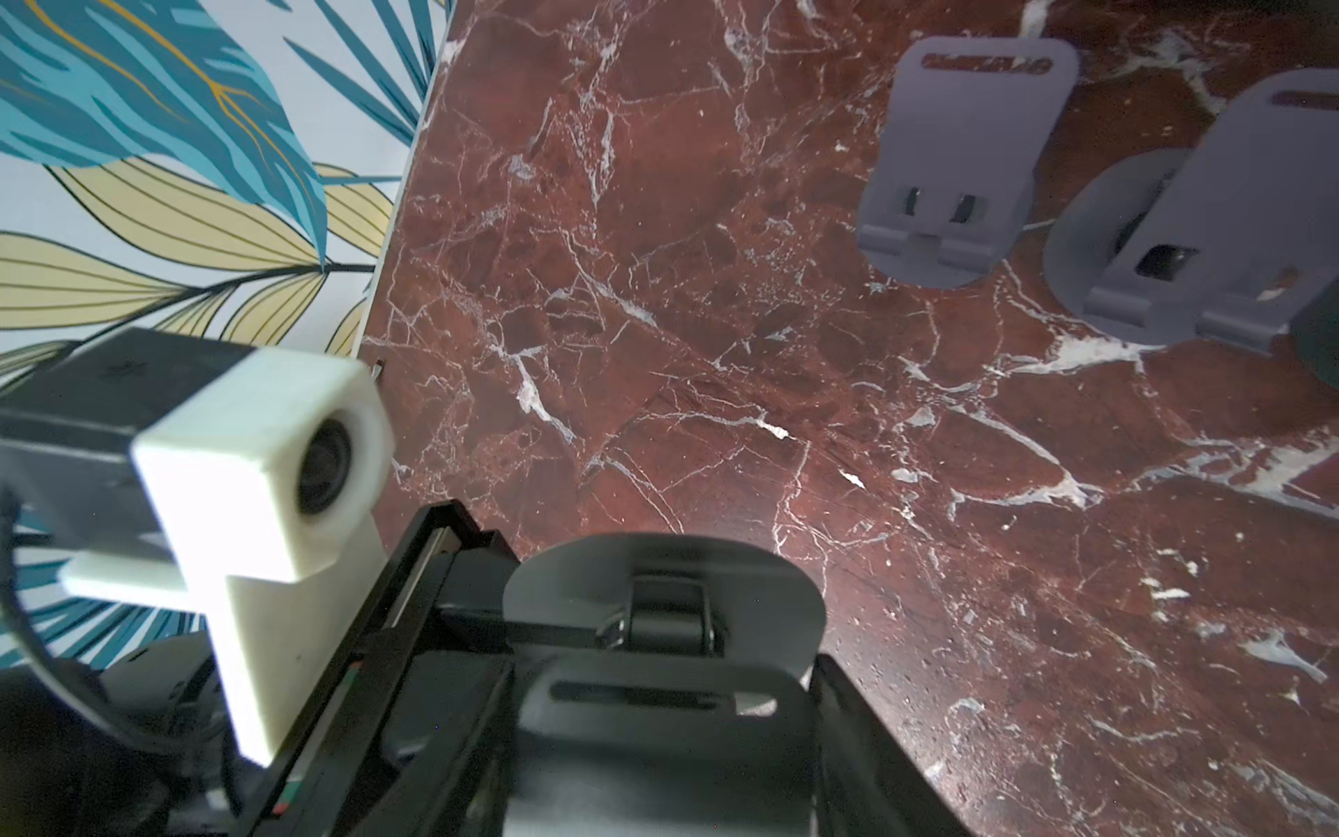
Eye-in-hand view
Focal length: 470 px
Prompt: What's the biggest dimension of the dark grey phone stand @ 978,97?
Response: 11.9 centimetres.

